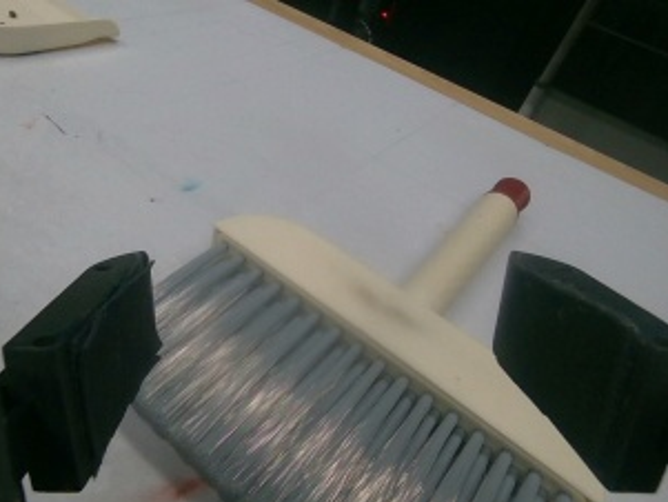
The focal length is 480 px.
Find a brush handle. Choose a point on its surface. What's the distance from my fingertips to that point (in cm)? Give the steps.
Where the fingertips would meet: at (325, 294), depth ~ 11.2 cm
Brush handle: at (473, 238), depth ~ 23.6 cm
Forward = object depth - fingertip depth = 23.6 - 11.2 = 12.4 cm
Right of the fingertips ~ 8.2 cm
Down from the fingertips ~ -2.0 cm
Distance = sqrt(forward**2 + right**2 + down**2) = sqrt(12.4**2 + 8.2**2 + (-2.0)**2) = 15.0 cm
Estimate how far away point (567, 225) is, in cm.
30.3
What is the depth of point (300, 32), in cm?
45.3
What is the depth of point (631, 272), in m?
0.280
